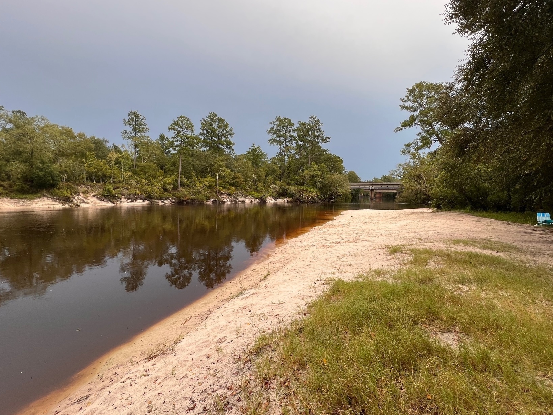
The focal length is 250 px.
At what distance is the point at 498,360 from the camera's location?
280 cm

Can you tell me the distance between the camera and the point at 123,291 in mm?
9496

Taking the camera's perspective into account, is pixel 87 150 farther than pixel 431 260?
Yes

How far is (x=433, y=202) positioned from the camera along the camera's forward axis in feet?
91.3

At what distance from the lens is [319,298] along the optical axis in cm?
552

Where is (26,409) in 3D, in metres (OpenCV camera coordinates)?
(-4.21, 3.38, 4.65)

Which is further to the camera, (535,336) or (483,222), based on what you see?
(483,222)

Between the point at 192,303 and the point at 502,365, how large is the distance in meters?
7.93

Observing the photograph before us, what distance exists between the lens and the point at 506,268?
19.7 ft

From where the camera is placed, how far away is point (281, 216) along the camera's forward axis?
113 feet

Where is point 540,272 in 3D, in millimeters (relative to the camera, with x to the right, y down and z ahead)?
(6130, 1486, 5693)

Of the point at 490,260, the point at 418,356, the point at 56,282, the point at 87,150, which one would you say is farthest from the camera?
the point at 87,150

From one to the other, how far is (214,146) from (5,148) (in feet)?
135

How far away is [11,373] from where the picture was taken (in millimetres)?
5483

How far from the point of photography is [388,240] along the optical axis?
10857 mm

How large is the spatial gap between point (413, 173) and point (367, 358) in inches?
1416

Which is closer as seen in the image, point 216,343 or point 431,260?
point 216,343

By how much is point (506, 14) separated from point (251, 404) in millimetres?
11545

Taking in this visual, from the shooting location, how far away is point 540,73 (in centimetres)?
739

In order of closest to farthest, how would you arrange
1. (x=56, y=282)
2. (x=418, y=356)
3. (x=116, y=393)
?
(x=418, y=356)
(x=116, y=393)
(x=56, y=282)

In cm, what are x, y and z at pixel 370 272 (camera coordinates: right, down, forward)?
(248, 169, 663)

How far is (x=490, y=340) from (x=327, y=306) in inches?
94.9

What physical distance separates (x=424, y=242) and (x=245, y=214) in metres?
29.2
